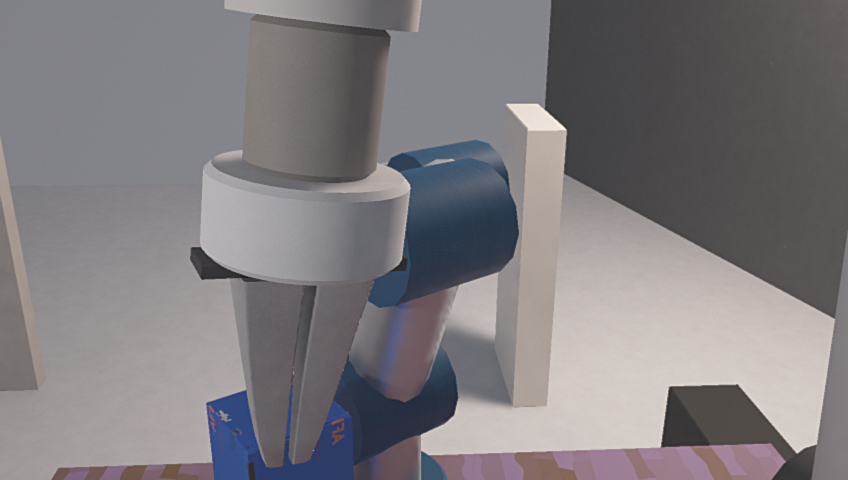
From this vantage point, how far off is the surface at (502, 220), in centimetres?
58.0
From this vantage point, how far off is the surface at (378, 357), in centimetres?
63.1
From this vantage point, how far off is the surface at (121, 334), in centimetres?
299.4
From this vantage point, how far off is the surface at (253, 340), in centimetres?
30.6
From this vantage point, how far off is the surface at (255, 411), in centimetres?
32.2
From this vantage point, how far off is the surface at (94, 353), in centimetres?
285.0
